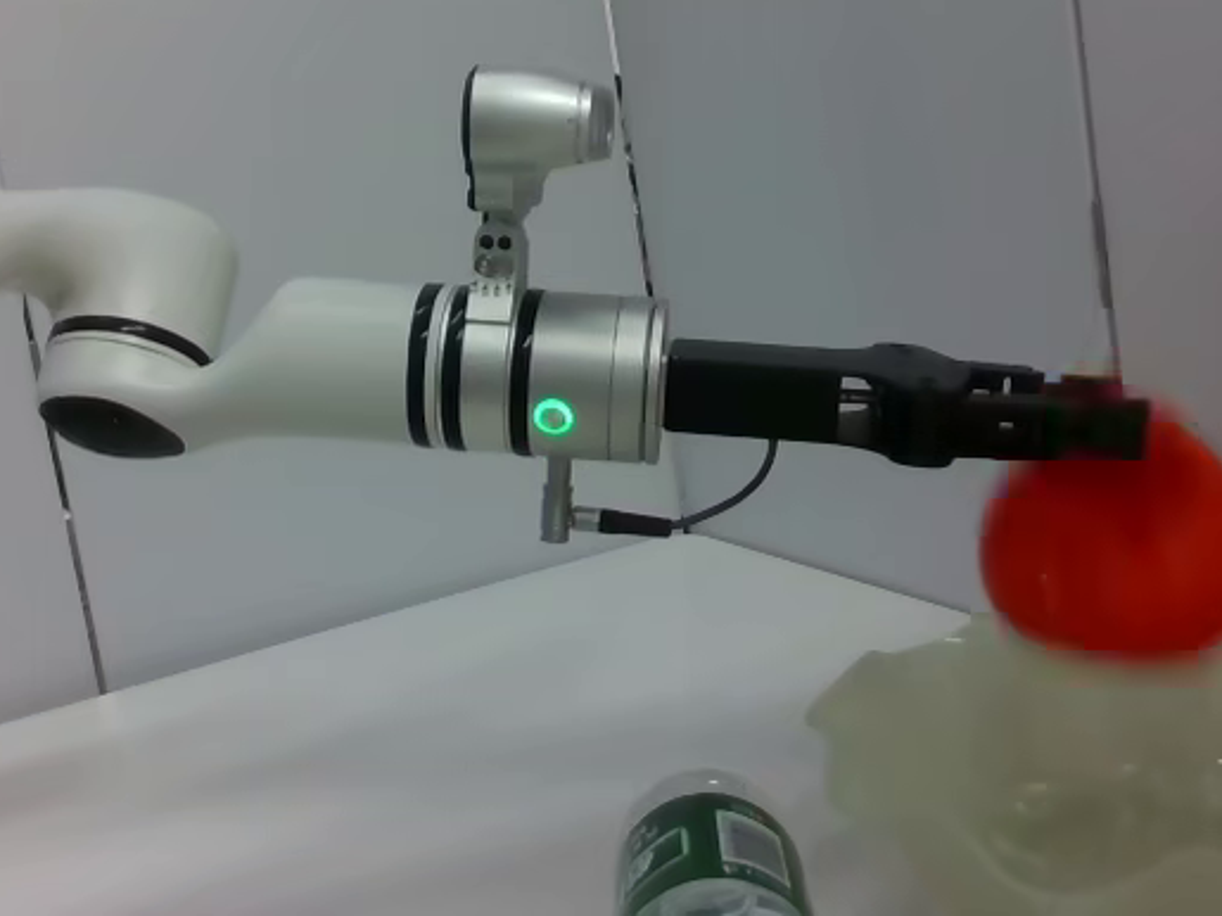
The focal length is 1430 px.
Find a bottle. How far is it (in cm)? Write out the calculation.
Position in the image: (717, 857)
Endpoints: (622, 842), (791, 842)
Apparent size = 791 - 622 = 169 px
Actual size ≈ 5.3 cm
Distance from the camera = focal length · actual size / apparent size = 1430 · 5.3 / 169 = 44.8 cm
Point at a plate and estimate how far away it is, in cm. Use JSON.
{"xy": [990, 751], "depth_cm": 54.5}
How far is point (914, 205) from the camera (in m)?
0.736
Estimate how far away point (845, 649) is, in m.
0.744
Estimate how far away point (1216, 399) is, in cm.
59.5
